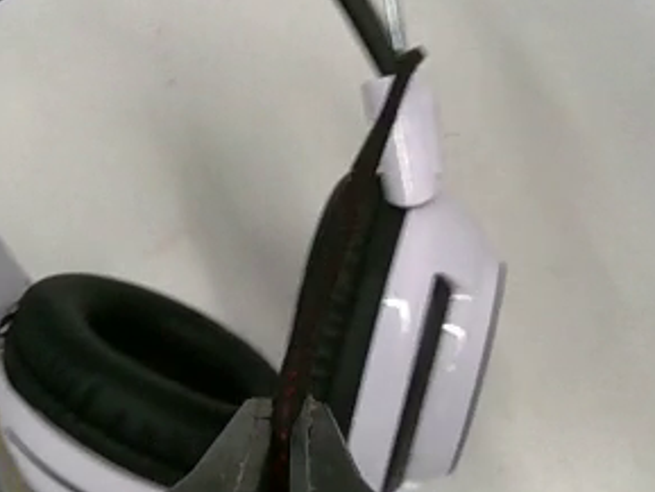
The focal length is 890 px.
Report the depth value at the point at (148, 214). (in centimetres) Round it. 45
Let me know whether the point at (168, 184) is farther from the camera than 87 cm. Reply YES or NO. NO
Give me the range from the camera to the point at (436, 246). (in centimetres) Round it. 23
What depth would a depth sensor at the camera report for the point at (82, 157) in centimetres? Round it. 48
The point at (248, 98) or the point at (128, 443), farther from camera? point at (248, 98)
